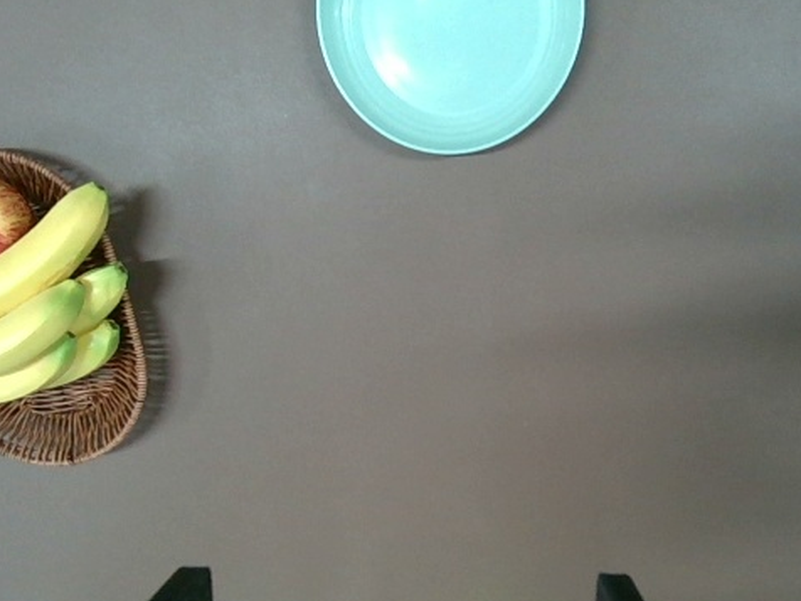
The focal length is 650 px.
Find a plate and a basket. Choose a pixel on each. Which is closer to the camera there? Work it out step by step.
Plate: pixel (450, 49), depth ≈ 50.4 cm
Basket: pixel (64, 425), depth ≈ 60.0 cm
Comparison: 50.4 < 60.0
Answer: plate
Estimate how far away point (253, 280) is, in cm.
56.9
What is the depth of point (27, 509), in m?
0.648
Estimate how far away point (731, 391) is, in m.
0.593
